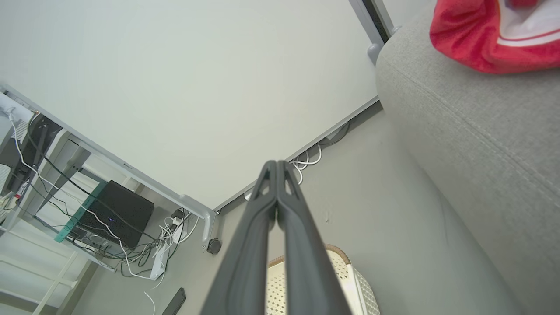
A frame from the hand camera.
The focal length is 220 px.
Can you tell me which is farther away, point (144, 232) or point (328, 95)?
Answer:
point (144, 232)
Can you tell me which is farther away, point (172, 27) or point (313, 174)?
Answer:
point (313, 174)
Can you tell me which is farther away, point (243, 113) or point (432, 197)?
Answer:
point (243, 113)
